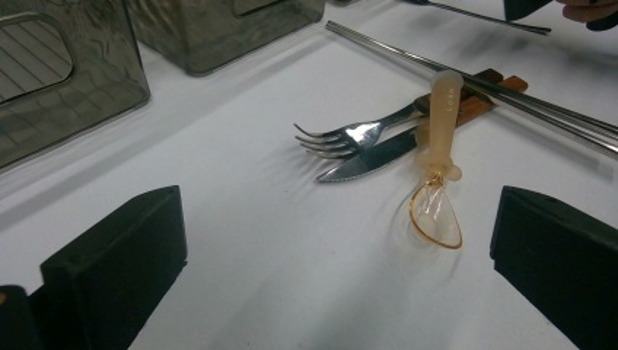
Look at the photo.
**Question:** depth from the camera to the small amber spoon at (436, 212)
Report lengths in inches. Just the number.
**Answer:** 6.6

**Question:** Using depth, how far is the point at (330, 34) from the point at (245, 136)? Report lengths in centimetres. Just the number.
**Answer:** 14.8

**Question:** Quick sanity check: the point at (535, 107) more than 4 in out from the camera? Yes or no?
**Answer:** yes

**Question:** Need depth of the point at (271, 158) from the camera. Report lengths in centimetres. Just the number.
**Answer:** 17.8

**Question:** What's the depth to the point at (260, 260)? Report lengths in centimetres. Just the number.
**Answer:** 14.0

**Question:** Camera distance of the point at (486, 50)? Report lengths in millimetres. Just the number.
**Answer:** 301

